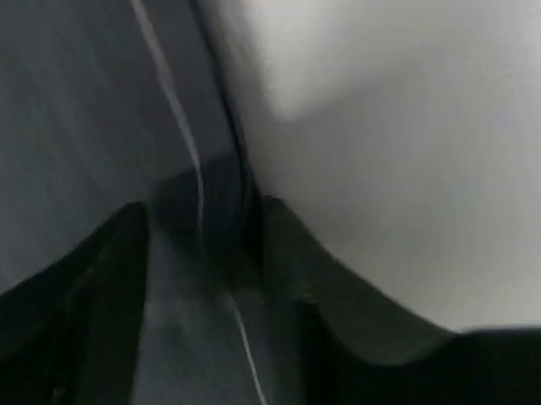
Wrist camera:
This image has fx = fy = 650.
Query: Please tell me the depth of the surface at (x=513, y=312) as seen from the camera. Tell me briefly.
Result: Depth: 14.8 centimeters.
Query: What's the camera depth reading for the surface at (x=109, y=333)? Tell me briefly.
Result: Somewhere near 8.8 centimeters.
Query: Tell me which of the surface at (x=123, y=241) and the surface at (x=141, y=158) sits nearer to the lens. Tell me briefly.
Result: The surface at (x=123, y=241) sits closer.
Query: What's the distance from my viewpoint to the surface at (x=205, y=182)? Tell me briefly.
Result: 14.7 centimeters or so.
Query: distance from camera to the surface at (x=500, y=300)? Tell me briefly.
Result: Roughly 14.8 centimeters from the viewpoint.
